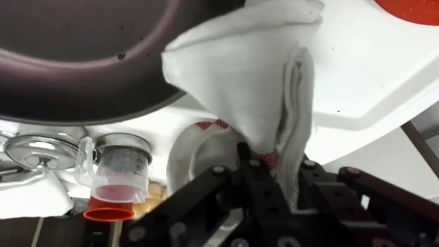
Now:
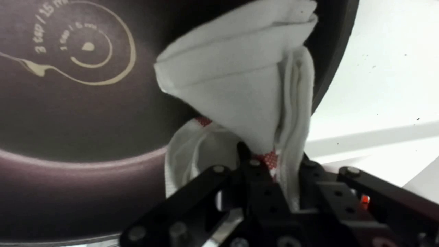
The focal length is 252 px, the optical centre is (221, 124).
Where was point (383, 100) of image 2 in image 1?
hidden
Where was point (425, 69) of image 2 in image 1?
[347, 63]
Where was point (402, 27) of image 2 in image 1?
[329, 16]
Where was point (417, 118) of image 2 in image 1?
[336, 108]
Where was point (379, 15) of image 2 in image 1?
out of view
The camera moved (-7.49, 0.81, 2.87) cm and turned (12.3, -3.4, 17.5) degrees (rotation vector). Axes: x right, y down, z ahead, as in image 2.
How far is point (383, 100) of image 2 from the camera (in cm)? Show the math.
Same point in image 1: hidden, so can't triangulate
Estimated depth ~ 29.7 cm
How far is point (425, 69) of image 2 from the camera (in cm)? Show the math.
Same point in image 1: (347, 63)
Lens distortion: small
Corrected for the turn = (347, 63) rotated by (-12.3, 3.4, -17.5) degrees = (344, 80)
Disparity in x = 344 - 425 = -81 px
Pixels from centre = 344 - 221 = 123 px
Depth = (focal length * move right - pixels from centre * move ahead) / disparity = (252 * (-7.49) - 123 * 2.87) / (-81) = (-1887.48 - 353.01) / (-81) = -2240.49 / (-81) = 27.7 cm
